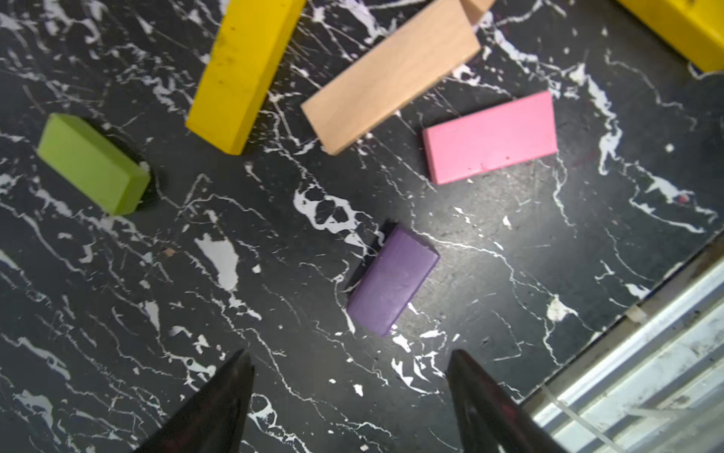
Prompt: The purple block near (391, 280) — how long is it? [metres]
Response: Roughly 0.062 m.

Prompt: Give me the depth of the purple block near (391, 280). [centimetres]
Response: I'd estimate 15.1 cm.

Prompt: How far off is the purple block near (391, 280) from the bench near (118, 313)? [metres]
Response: 0.215 m

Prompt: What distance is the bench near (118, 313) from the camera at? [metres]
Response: Approximately 0.198 m.

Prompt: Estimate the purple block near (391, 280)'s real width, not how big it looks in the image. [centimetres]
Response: Roughly 3.0 cm.

